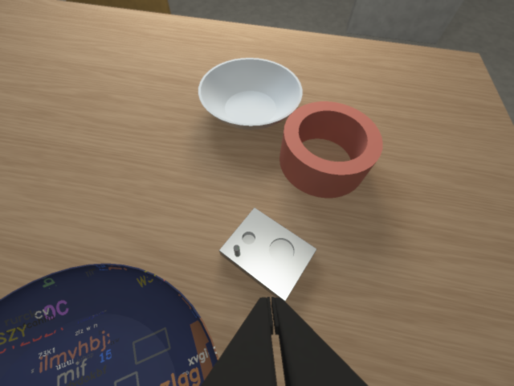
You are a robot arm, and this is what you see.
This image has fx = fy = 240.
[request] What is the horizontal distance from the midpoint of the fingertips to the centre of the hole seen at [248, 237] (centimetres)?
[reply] 7 cm
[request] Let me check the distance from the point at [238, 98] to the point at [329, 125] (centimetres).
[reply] 14 cm
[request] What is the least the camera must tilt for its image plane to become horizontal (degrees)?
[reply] 30 deg
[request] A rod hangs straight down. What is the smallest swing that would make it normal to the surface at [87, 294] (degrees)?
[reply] 24 deg
